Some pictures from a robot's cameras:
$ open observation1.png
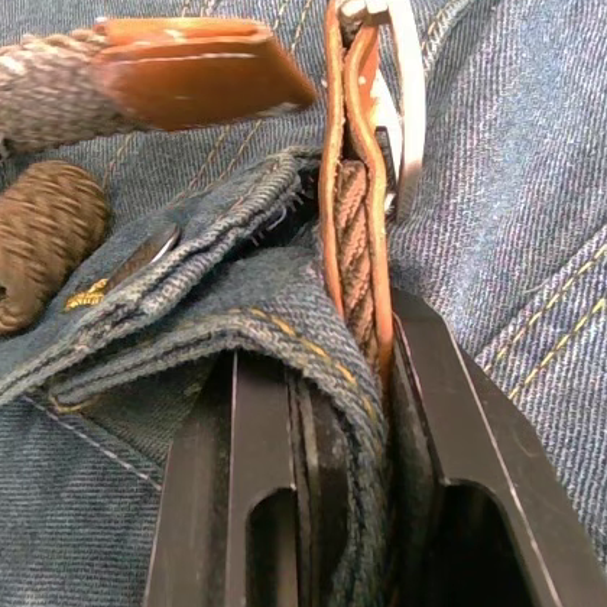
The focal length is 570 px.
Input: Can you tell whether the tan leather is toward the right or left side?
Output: left
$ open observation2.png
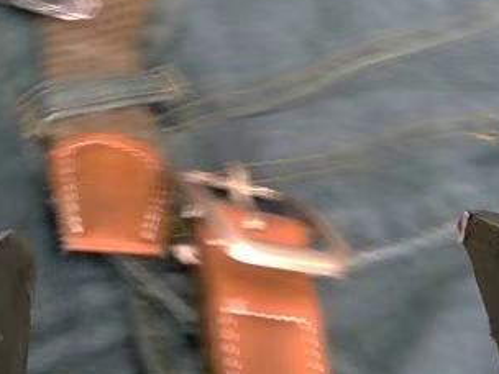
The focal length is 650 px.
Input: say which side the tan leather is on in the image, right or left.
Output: left
